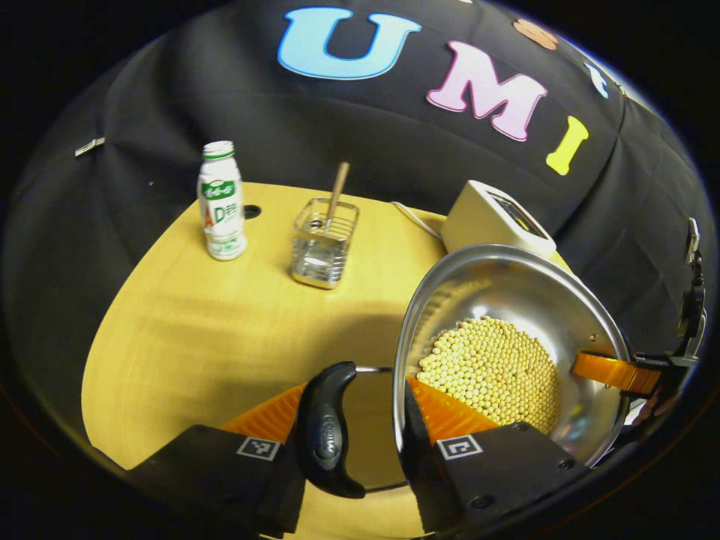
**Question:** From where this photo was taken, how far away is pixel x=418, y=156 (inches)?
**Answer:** 23.6

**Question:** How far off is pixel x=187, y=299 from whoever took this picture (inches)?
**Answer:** 10.4

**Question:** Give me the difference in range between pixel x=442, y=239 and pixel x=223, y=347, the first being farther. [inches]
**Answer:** 11.8

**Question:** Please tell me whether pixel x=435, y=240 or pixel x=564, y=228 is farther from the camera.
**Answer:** pixel x=564, y=228

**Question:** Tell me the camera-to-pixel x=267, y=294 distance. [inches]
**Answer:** 12.3

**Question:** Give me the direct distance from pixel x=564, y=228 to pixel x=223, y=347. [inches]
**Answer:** 51.3

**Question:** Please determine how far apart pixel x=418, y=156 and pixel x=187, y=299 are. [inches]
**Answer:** 25.9

